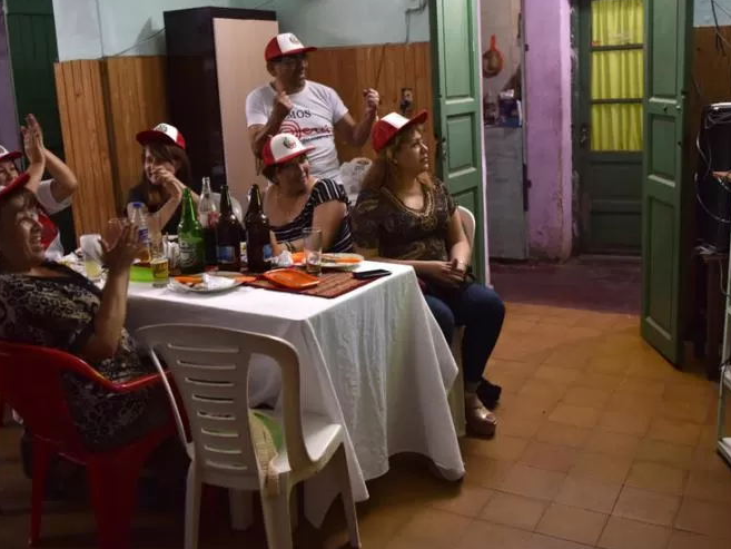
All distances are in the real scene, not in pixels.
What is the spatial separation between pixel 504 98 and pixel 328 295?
3.85 metres

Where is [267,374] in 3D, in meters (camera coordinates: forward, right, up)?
(2.52, -0.29, -0.30)

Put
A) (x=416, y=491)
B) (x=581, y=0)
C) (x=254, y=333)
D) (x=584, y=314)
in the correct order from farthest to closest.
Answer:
(x=581, y=0), (x=584, y=314), (x=416, y=491), (x=254, y=333)

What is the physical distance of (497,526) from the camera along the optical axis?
8.74ft

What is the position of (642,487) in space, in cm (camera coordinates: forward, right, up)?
(285, 94, -72)

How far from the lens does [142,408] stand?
2420 mm

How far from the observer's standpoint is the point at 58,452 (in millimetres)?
2456

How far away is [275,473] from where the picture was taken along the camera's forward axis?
2.18 metres

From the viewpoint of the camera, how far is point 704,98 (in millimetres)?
4080

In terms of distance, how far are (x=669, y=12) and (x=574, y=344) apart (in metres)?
1.66

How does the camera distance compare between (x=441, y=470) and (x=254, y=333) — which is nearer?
(x=254, y=333)

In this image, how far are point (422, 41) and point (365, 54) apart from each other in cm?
36

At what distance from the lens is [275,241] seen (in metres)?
2.98

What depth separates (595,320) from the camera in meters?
4.63

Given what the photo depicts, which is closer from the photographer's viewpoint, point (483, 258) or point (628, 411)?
point (628, 411)

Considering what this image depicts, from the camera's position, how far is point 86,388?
233 cm

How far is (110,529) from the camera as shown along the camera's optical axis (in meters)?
2.45

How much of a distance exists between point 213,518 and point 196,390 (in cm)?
80

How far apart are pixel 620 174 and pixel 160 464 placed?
13.9 feet

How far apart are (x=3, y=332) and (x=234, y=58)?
2.88 metres

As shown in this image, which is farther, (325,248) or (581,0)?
(581,0)

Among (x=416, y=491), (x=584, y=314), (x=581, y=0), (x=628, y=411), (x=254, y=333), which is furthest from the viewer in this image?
(x=581, y=0)

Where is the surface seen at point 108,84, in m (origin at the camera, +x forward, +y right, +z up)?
(4.69, -1.46, 1.08)
